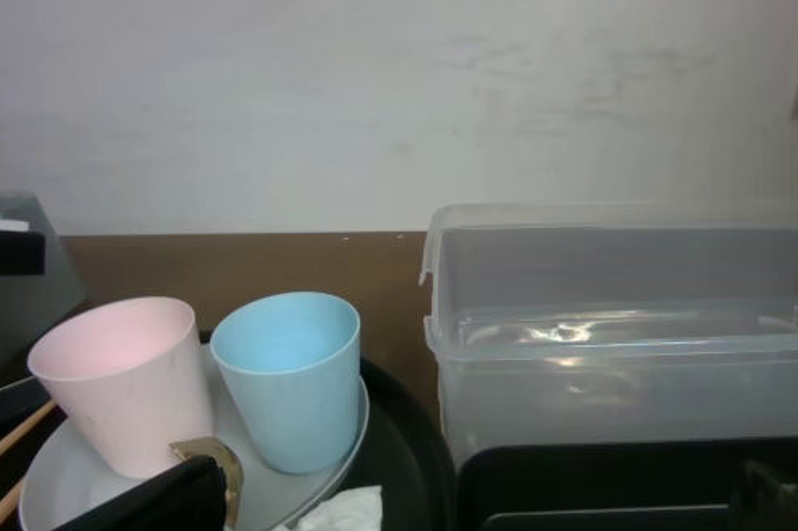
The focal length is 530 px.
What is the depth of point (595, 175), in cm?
60.0
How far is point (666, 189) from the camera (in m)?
0.608
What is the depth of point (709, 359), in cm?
25.1
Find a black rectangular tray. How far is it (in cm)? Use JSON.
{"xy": [603, 513], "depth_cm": 28.6}
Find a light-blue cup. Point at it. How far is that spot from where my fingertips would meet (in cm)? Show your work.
Where the fingertips would meet: pixel (472, 486), depth ≈ 9.5 cm
Light-blue cup: pixel (285, 341), depth ≈ 31.9 cm
Ahead = object depth - fingertip depth = 31.9 - 9.5 = 22.4 cm
Right of the fingertips ≈ -11.3 cm
Down from the fingertips ≈ -0.5 cm
Straight-line distance = √(ahead² + right² + down²) = √(22.4² + (-11.3)² + (-0.5)²) = 25.1 cm
